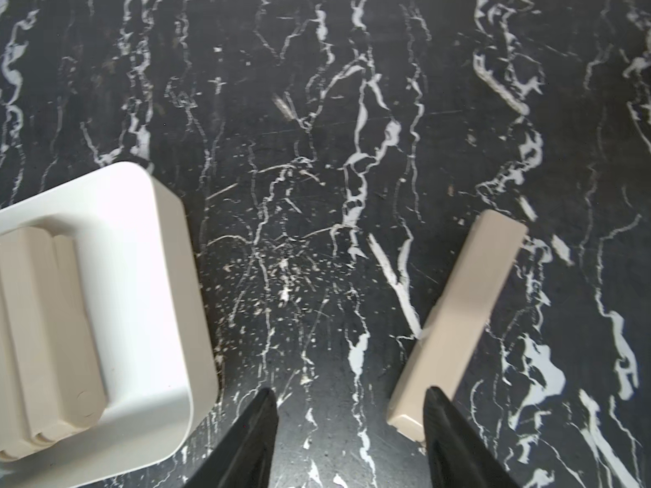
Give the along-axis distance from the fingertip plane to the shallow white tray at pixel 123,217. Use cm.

15.7 cm.

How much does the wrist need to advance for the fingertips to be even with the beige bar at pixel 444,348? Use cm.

6.0 cm.

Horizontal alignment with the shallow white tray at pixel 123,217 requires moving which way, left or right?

Left.

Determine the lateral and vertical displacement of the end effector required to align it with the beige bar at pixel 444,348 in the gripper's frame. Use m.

Right: 0.053 m; down: 0.040 m.

